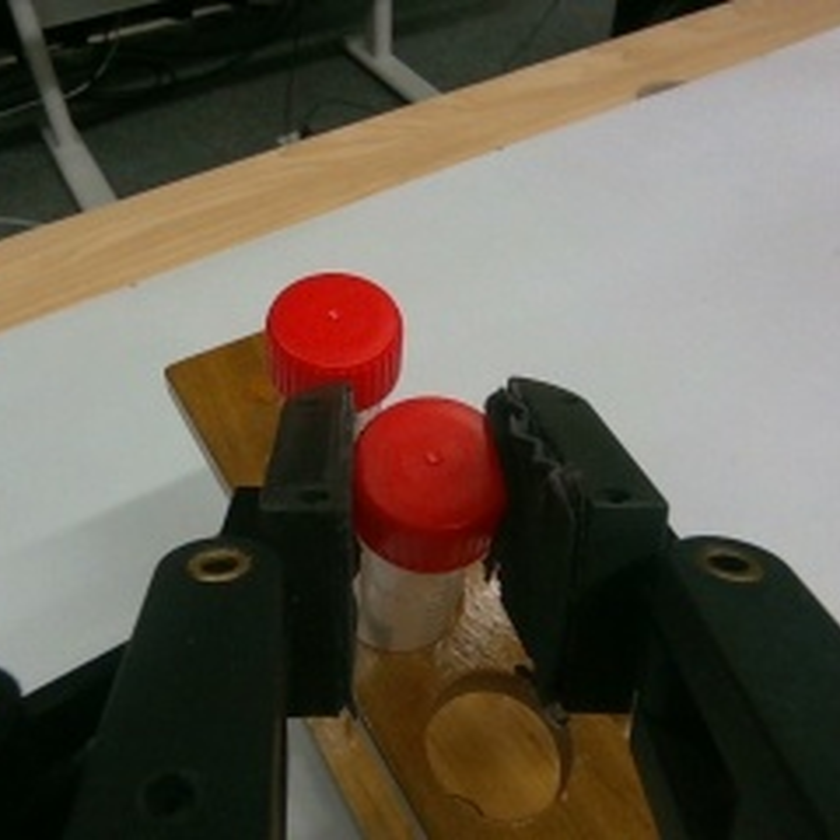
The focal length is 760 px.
[request] How wide does the red-capped tube at 337,334 measure? No need to be exact.
[reply] I'd say 17 mm.
